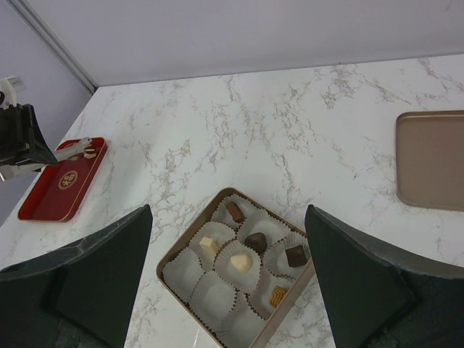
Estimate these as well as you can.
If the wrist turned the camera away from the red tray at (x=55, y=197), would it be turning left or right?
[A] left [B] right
B
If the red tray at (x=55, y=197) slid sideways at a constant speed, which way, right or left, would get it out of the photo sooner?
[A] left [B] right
A
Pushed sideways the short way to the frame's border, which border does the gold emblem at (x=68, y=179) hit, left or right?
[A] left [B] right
A
